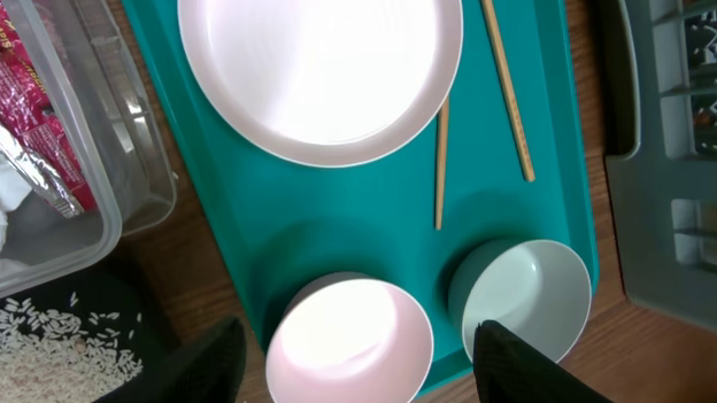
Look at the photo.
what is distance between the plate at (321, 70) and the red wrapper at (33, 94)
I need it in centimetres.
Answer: 16.3cm.
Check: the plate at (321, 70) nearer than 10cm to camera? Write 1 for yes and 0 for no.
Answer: 0
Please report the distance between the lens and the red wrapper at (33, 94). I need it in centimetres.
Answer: 19.7cm.
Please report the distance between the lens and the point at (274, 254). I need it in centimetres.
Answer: 28.0cm.
